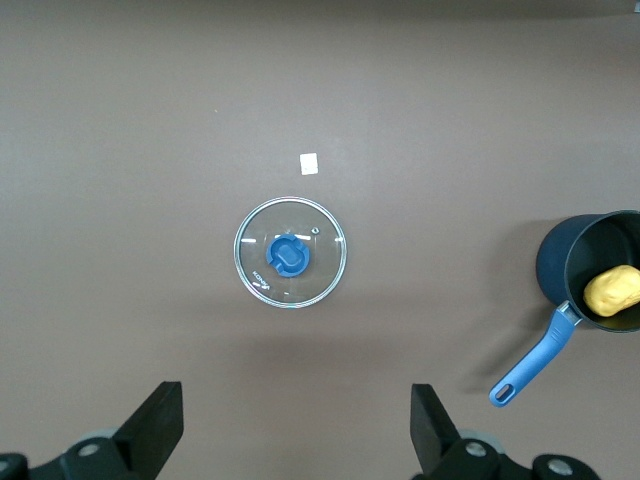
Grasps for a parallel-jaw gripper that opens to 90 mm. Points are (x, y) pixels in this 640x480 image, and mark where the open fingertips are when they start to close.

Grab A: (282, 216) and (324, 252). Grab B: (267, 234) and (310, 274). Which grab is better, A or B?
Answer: B

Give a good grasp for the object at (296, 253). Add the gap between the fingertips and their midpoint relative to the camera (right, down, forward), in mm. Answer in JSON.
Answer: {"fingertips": [[267, 237], [312, 269]], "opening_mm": 82, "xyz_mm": [-49, 14, 577]}

